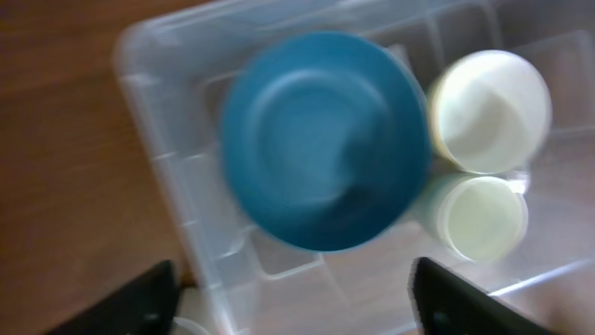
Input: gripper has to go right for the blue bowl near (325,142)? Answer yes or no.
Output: Yes.
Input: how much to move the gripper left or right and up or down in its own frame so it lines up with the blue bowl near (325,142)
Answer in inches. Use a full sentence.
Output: The alignment correction needed for the blue bowl near (325,142) in gripper coordinates is 1.2 inches right and 1.9 inches down.
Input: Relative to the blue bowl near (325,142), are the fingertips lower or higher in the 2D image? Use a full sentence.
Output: The fingertips are lower in the 2D image.
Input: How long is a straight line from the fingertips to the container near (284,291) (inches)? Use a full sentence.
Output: The distance from the fingertips to the container near (284,291) is 11.7 inches.
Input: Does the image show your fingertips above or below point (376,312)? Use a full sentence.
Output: In the image, the fingertips are above point (376,312).
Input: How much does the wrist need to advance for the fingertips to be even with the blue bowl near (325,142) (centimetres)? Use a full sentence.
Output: Projected onto the approach axis, the distance from the fingertips to the blue bowl near (325,142) comes to 23.5 centimetres.
